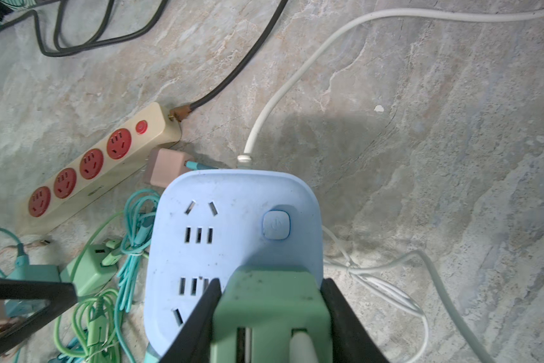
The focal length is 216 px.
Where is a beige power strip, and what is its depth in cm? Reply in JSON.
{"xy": [95, 167], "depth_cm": 26.3}
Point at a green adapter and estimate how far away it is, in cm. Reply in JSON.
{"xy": [269, 311], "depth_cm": 7.5}
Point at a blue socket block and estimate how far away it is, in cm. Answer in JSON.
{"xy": [231, 211], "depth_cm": 12.0}
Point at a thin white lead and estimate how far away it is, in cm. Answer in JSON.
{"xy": [300, 346], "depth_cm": 6.5}
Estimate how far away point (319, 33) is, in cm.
26.0
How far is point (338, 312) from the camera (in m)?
0.074
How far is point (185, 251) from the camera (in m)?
0.121
